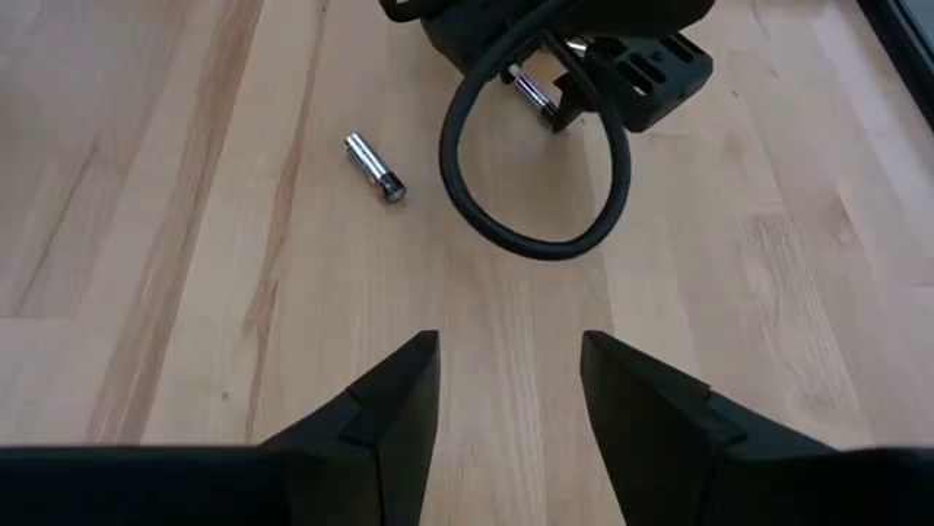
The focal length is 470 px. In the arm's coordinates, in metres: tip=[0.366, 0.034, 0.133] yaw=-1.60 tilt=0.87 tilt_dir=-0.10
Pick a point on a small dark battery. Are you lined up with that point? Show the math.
Small dark battery: pixel (361, 152)
Where the gripper would land if lowered vertically: (464, 444)
Gap right in the picture ~ -0.067 m
Gap up in the picture ~ 0.164 m
Picture right, in the arm's axes = (cos(yaw), sin(yaw)) = (cos(-1.60), sin(-1.60)) = (-0.029, -1.000)
Picture up, in the arm's axes = (-sin(yaw), cos(yaw)) = (1.000, -0.029)
Move = gap right * picture right + gap up * picture up = -0.067 * (-0.029, -1.000) + 0.164 * (1.000, -0.029) = (0.166, 0.062) m
Goal = tip + move = (0.366, 0.034) + (0.166, 0.062) = (0.532, 0.096) m
Distance to move = sqrt(0.166**2 + 0.062**2) = 0.177 m
Lined up (within 0.02 m)? 0.177 >= 0.02, so no
